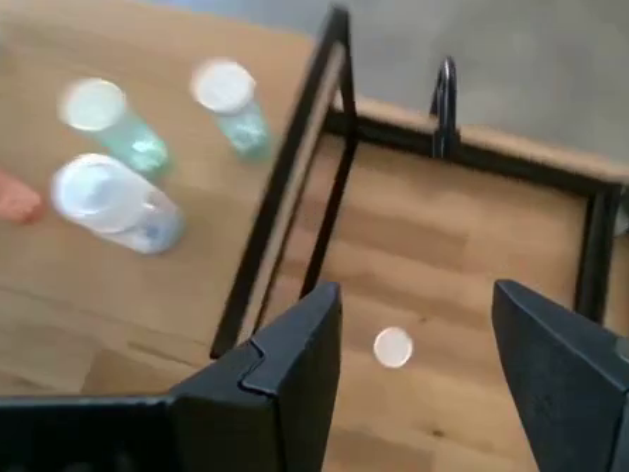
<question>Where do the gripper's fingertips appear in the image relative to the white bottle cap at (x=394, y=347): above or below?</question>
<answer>above</answer>
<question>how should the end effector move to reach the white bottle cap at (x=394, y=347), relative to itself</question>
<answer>0.1 cm left, then 14.2 cm down, then 17.7 cm forward</answer>
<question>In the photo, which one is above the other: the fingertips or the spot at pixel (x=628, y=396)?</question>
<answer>the fingertips</answer>
